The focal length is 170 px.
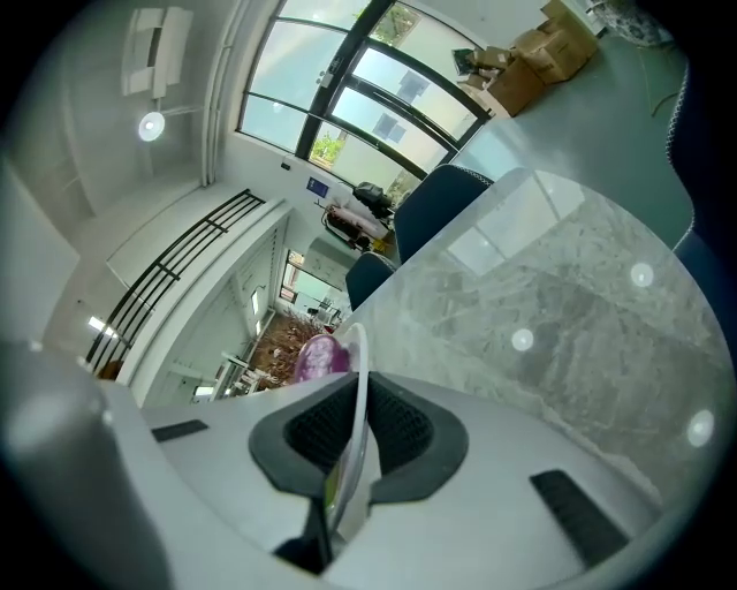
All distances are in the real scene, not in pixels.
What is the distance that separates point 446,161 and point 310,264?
380.1cm

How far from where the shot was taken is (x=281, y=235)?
431.1 centimetres

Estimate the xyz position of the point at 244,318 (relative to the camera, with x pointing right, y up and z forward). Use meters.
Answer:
(-3.478, -0.779, 4.334)

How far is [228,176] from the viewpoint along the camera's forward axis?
10.436 feet

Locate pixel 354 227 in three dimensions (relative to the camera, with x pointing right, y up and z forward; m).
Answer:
(-0.252, 1.219, 3.222)

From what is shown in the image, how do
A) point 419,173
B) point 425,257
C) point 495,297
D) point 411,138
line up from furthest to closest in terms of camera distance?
point 419,173 > point 411,138 > point 425,257 > point 495,297

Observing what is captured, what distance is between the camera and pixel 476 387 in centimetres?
17.1

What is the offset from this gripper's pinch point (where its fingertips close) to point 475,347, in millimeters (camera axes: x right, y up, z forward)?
(148, -21, 95)

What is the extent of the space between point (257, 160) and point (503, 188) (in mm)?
4585

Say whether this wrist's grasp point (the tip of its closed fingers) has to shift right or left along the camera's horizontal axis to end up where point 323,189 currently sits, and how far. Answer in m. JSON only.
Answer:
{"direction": "left", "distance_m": 0.904}

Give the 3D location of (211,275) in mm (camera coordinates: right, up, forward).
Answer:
(-2390, 233, 2145)

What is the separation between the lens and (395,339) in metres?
0.388

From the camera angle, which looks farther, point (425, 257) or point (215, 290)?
point (215, 290)

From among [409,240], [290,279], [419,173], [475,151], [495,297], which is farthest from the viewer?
[290,279]

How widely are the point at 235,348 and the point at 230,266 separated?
11.358ft

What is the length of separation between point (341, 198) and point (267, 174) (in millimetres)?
1817

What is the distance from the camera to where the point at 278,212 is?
3.388 metres

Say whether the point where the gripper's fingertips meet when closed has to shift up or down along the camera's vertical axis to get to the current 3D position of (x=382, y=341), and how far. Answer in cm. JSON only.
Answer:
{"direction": "down", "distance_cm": 7.7}

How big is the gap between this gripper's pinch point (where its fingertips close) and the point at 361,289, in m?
0.755

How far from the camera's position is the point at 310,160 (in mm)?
3055

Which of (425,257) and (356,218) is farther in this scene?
(356,218)

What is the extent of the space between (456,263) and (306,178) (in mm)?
3865

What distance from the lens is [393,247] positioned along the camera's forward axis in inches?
132.10

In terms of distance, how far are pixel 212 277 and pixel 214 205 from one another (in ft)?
6.823

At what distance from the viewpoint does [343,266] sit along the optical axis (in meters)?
4.155

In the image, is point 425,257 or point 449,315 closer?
point 449,315

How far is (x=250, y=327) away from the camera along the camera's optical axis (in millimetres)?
4896
